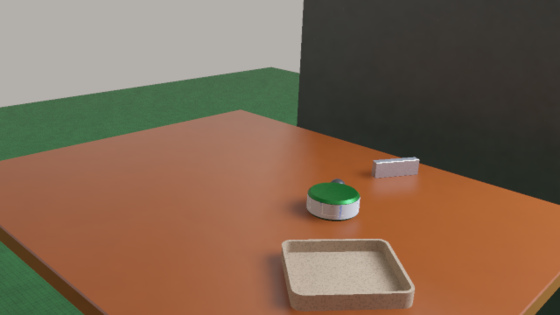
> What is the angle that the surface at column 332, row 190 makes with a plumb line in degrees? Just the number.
90
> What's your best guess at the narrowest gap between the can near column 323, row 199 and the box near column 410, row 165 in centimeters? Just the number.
13.7
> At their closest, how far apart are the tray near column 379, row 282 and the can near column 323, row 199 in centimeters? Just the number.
9.5
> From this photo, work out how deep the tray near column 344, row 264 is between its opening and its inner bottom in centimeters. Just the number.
1.8
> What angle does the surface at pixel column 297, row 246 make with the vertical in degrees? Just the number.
0
